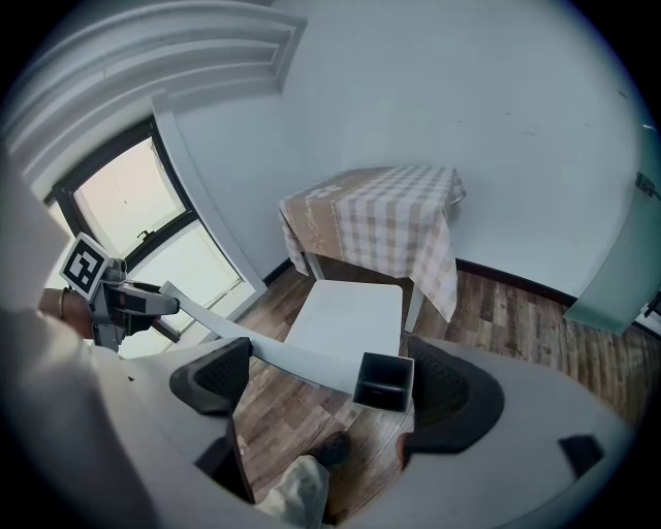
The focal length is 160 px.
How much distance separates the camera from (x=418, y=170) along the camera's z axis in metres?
0.659

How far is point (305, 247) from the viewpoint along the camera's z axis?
0.884 m

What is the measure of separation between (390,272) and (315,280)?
0.854m

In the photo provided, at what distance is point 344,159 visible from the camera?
107.3 cm

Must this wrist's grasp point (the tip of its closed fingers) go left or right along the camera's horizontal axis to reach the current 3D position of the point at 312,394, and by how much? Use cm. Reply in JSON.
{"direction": "left", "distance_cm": 8.0}

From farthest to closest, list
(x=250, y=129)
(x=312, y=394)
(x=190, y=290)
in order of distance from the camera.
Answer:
(x=190, y=290) → (x=250, y=129) → (x=312, y=394)

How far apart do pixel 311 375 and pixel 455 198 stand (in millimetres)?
969

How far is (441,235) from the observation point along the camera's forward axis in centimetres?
35.9

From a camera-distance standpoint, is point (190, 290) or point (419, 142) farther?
point (190, 290)

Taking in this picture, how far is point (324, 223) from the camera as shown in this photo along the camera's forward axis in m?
0.663

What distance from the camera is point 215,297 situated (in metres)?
1.351

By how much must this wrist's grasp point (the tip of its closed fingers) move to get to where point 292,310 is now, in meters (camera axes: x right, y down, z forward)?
(-0.273, 0.321, 1.069)

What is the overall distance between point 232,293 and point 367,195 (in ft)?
4.853

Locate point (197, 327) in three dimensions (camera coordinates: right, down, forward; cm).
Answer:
(-121.2, 59.8, 114.3)

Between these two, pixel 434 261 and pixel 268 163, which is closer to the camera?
pixel 434 261

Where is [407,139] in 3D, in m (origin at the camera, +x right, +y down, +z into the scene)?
(0.465, -0.725, 0.731)

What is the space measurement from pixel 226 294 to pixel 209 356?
1.661 meters

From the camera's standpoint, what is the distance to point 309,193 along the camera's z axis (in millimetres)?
748

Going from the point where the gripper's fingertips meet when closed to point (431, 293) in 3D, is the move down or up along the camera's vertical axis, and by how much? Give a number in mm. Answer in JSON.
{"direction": "down", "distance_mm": 53}

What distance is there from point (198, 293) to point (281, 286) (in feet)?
2.671

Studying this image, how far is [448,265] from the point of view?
0.366 metres

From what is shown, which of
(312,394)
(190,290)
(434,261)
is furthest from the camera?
(190,290)

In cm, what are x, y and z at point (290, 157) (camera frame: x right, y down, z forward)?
(-34.9, -96.6, 126.7)

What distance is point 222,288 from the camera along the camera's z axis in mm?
1408

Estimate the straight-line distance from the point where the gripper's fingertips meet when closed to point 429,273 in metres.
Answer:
0.475

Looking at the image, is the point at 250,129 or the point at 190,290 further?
the point at 190,290

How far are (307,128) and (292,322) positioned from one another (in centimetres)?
156.3
